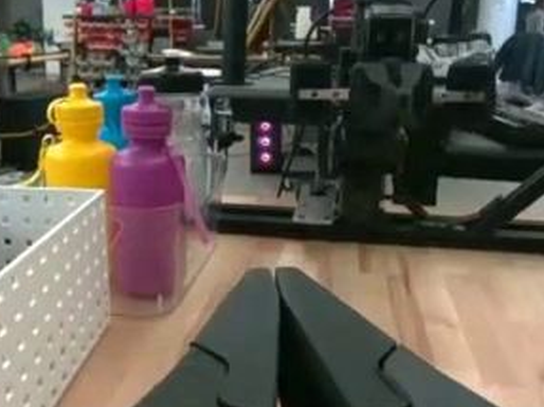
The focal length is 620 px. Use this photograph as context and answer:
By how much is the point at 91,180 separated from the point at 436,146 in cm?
67.5

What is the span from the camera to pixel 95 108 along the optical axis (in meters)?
0.577

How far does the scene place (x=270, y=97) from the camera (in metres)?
1.116

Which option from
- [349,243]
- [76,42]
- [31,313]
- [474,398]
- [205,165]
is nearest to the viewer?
[474,398]

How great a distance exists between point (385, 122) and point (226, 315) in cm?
48.8

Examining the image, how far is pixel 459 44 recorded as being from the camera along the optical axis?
24.96 inches

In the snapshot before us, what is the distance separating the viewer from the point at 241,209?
82.3 centimetres

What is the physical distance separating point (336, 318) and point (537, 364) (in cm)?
47.7

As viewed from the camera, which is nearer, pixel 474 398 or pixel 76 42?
pixel 474 398

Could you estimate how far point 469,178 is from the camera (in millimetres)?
1082

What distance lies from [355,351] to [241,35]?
3.818 feet

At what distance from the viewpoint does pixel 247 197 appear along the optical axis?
892mm

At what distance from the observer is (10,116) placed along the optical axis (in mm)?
4570

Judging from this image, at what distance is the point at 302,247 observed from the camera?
0.748m

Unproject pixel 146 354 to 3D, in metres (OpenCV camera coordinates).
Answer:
(-0.101, 0.122, 0.492)

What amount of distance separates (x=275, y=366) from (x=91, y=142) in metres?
0.550

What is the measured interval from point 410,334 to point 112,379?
0.834 feet

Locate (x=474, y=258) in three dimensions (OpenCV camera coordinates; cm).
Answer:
(23.1, 6.3, 72.9)

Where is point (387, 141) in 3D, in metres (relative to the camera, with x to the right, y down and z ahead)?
(0.134, -0.074, 0.733)

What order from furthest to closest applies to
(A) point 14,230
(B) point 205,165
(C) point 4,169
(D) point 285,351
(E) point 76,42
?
(E) point 76,42 > (C) point 4,169 > (B) point 205,165 > (A) point 14,230 > (D) point 285,351

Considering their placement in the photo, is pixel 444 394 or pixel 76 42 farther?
pixel 76 42

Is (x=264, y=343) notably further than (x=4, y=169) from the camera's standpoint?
No

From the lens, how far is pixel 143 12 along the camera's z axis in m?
4.961
